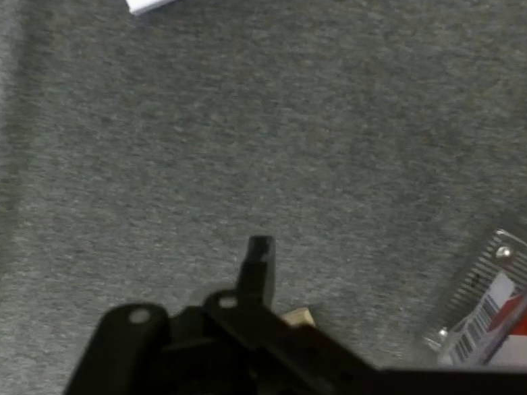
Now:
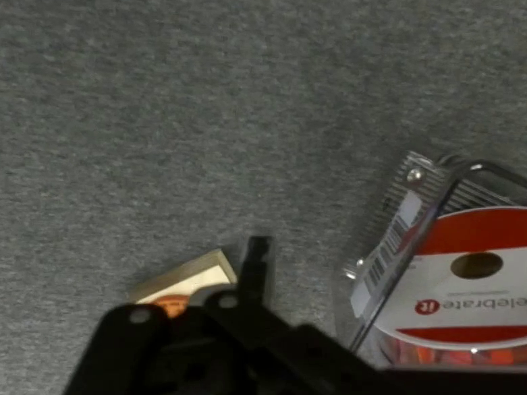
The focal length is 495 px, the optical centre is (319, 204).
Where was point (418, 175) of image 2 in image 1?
[506, 253]
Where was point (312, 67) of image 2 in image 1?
[408, 146]
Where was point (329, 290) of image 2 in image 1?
[408, 357]
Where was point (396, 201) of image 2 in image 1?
[485, 278]
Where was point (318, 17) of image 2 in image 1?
[417, 102]
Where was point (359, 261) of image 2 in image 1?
[442, 332]
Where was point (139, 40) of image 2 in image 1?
[255, 116]
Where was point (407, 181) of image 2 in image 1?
[495, 258]
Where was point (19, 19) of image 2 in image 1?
[158, 96]
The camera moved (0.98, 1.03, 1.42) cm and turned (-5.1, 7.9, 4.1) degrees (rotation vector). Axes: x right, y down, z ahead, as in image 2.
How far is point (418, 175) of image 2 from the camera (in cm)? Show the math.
Match in image 1: (506, 253)
Lens distortion: small
Corrected for the turn = (506, 253) rotated by (5.1, -7.9, -4.1) degrees = (432, 197)
Shift in y = 197 - 175 = 22 px
Pixels from centre = 197 - 204 = -7 px
Depth = (focal length * move down - pixels from centre * move ahead) / shift = (495 * 1.03 - (-7) * 1.42) / 22 = (509.85 - (-9.94)) / 22 = 519.79 / 22 = 23.6 cm
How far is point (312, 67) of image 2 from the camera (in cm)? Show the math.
Match in image 1: (408, 146)
Lens distortion: small
Corrected for the turn = (408, 146) rotated by (5.1, -7.9, -4.1) degrees = (334, 98)
Shift in y = 98 - 67 = 31 px
Pixels from centre = 98 - 204 = -106 px
Depth = (focal length * move down - pixels from centre * move ahead) / shift = (495 * 1.03 - (-106) * 1.42) / 31 = (509.85 - (-150.52)) / 31 = 660.37 / 31 = 21.3 cm
